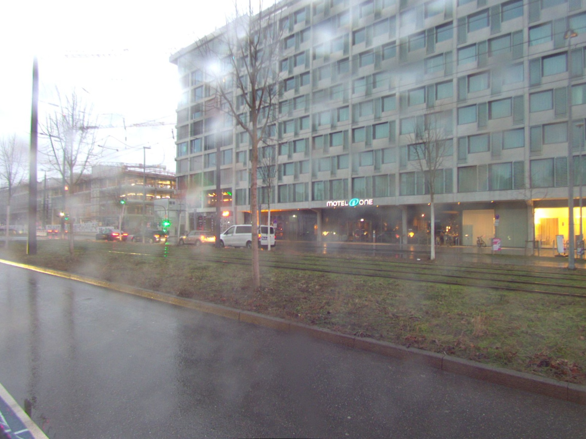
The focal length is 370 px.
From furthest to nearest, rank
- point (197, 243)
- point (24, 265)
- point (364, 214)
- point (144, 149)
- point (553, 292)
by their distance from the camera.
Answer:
point (364, 214) → point (144, 149) → point (197, 243) → point (24, 265) → point (553, 292)

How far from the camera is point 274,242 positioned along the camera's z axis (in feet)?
88.3

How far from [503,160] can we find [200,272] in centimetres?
3140

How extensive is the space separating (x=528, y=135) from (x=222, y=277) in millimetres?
32136

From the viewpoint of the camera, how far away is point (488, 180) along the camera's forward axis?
33676mm

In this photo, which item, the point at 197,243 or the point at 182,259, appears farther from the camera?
the point at 197,243

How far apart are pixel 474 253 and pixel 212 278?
83.2 feet

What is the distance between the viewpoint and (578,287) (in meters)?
8.22

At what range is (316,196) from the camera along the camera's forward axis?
153ft

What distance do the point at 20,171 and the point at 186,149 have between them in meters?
48.2

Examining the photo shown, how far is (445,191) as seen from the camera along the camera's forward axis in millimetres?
36182

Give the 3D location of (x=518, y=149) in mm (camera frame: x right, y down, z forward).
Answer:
(19496, -5896, 32215)

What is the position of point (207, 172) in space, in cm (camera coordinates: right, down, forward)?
(-1494, -799, 6317)

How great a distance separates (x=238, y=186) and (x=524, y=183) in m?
36.2

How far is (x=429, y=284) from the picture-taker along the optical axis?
8294 millimetres

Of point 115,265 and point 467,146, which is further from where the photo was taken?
point 467,146

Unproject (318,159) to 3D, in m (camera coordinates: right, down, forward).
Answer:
(3.16, -7.33, 45.85)

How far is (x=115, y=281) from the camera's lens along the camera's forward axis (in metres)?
8.52

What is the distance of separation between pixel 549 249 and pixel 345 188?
66.2ft

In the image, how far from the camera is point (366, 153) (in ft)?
137

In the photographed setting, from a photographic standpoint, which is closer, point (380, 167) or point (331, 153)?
point (380, 167)

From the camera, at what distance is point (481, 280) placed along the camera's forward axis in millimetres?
9228

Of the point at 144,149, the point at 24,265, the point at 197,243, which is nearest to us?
the point at 24,265
